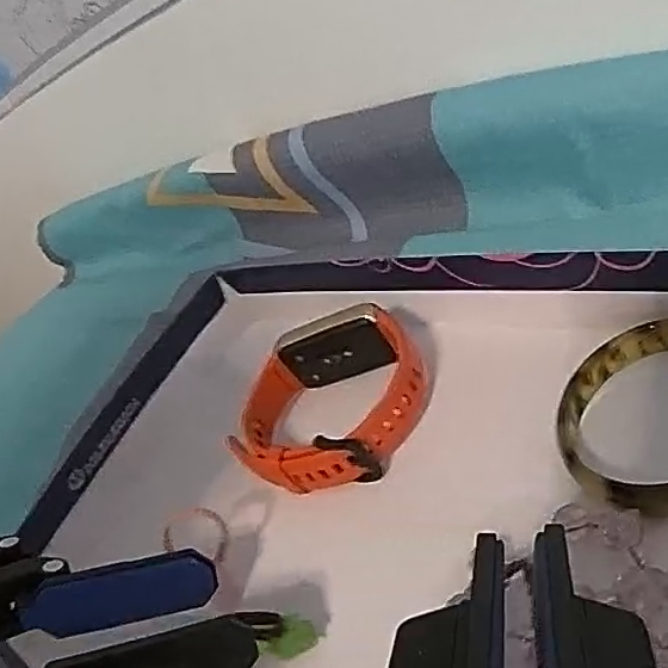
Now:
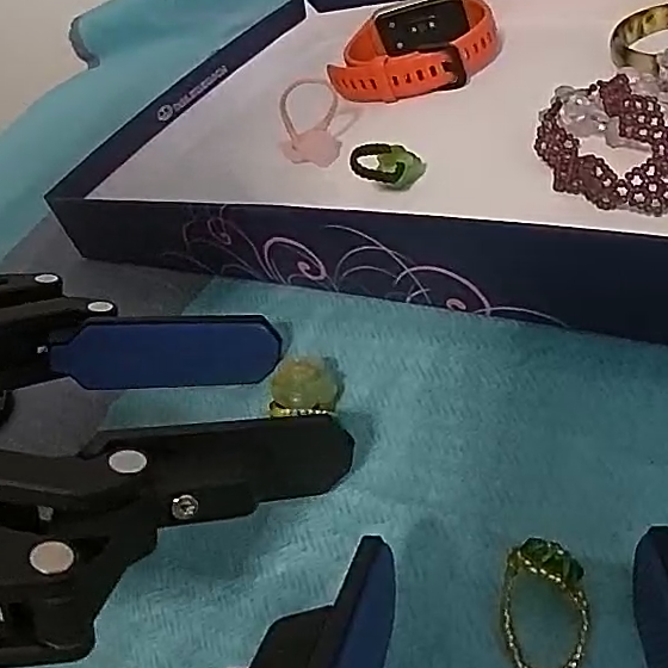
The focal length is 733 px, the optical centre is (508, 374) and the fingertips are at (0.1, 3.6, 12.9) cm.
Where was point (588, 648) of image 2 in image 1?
out of view
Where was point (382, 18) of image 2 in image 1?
[287, 350]
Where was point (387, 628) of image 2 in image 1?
out of view
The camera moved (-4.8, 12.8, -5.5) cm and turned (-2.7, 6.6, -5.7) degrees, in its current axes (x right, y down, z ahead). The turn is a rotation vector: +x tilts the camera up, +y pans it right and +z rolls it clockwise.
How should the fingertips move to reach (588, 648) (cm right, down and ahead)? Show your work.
Match in image 1: out of view, so can't triangulate
Depth ≈ 11.9 cm
Right of the camera ≈ 1.4 cm
Down from the camera ≈ 4.7 cm
Offset = (right, down, depth) - fingertips = (1.4, 4.7, 11.9) - (0.1, 3.6, 12.9) = (1.3, 1.1, -1.0) cm
Would closing now pinch that exact spot? yes
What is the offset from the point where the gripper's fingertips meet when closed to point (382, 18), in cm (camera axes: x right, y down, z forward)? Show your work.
Match in image 1: (287, 350)
Lens distortion: too large to triangulate
Depth ≈ 29.3 cm
Right of the camera ≈ -5.6 cm
Down from the camera ≈ -15.7 cm
Offset = (right, down, depth) - fingertips = (-5.6, -15.7, 29.3) - (0.1, 3.6, 12.9) = (-5.7, -19.3, 16.4) cm
Would closing now pinch that exact spot? no
